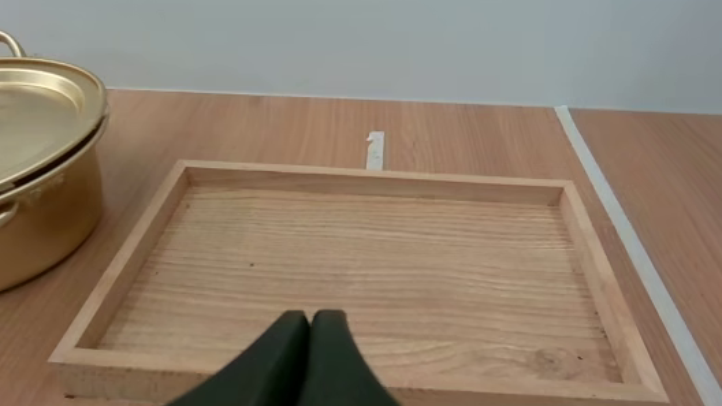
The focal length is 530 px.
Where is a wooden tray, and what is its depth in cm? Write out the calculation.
Position in the image: (476, 290)
Endpoints: (102, 278), (626, 309)
Span in pixels = sqrt((626 - 102)**2 + (309 - 278)**2) = 525 px
Physical span ~ 25.8 cm
Distance from the camera = focal length * physical span / span in pixels = 530 * 25.8 / 525 = 26.0 cm
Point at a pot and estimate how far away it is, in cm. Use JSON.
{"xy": [18, 122], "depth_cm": 28.8}
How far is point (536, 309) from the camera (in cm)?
27.4
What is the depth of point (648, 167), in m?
0.402
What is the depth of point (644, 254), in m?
0.322
